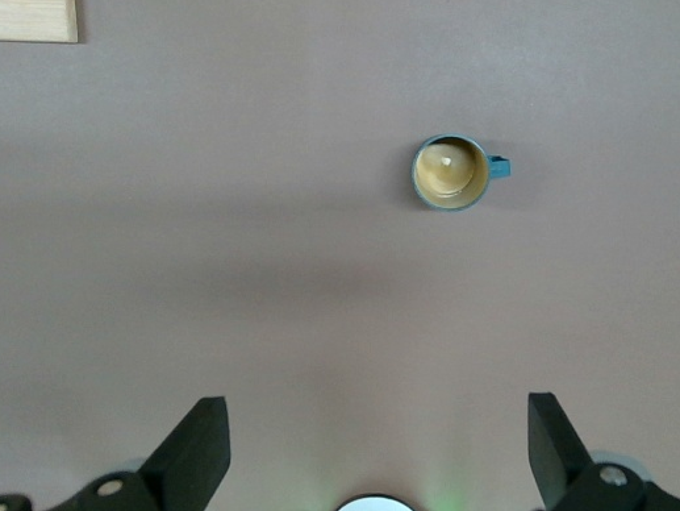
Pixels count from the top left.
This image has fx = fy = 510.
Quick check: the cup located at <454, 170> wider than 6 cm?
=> Yes.
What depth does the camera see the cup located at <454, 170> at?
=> It's about 618 mm away.
